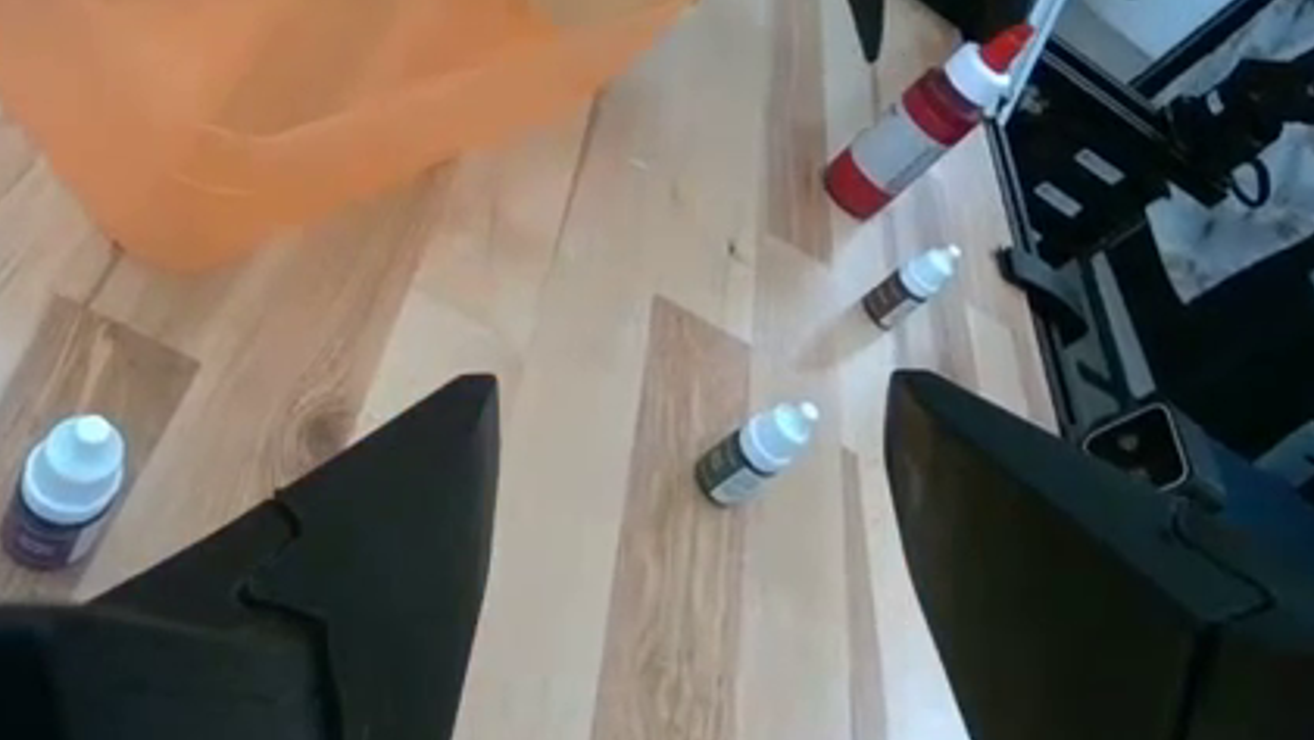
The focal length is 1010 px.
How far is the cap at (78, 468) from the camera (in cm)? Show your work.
True span ≈ 2.4 cm
Edge pixels: (35, 512), (116, 431)
Span in the image = √((116 - 35)² + (512 - 431)²) = 115 px
Depth = focal length · true span / span in the image = 1010 · 2.4 / 115 = 21.1 cm
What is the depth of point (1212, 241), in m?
2.649
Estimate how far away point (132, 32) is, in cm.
32.6
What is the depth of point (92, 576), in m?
0.225
